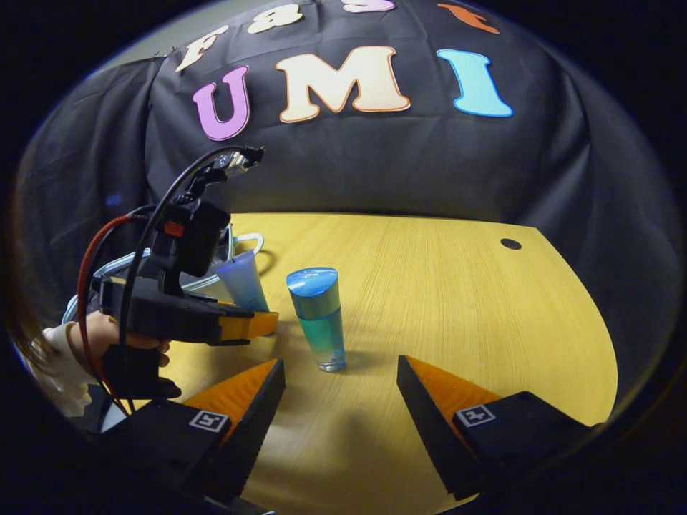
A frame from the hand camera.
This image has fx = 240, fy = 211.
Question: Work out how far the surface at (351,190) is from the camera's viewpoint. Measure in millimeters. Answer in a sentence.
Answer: The distance between the lens and the surface at (351,190) is 621 millimeters.

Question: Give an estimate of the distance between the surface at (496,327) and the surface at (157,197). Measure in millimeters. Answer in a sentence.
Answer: The real-world distance between the surface at (496,327) and the surface at (157,197) is approximately 1314 millimeters.

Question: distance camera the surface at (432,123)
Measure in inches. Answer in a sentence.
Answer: The z-distance from the camera to the surface at (432,123) is 18.1 inches.

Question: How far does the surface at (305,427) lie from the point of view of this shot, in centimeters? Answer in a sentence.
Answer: Measured from the camera, the surface at (305,427) is 17.1 centimeters away.

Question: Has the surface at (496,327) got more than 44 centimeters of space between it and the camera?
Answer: No.

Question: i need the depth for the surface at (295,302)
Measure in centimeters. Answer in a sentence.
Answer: The surface at (295,302) sits 17.4 centimeters from the camera.

